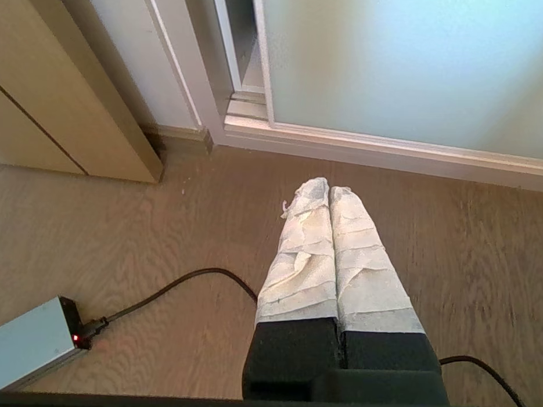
Pixel (144, 58) vs pixel (17, 295): is the first one farther from the camera? Write 1 for yes and 0 for no.
Answer:
0
Quick one: depth of pixel (540, 166) in cm?
Answer:
72.8
Depth check: which is nearer the camera, pixel (135, 203) or pixel (135, 133)?
Answer:
pixel (135, 133)
Find the real distance, not the image one, between pixel (135, 133) and the floor seen at (498, 256). Give it in cm.
Answer:
73.8
Has pixel (76, 125) got more than 33 cm of space between it and the camera? Write 1 for yes and 0 for no.
Answer:
1
Quick one: depth of the floor seen at (498, 256) in cm?
Answer:
72.6
Tell me the distance between the camera and pixel (187, 123). Give it in cm.
Answer:
79.2
Taking depth into account, what's the distance between pixel (540, 166) and pixel (187, 123) in cm?
Answer:
72.5
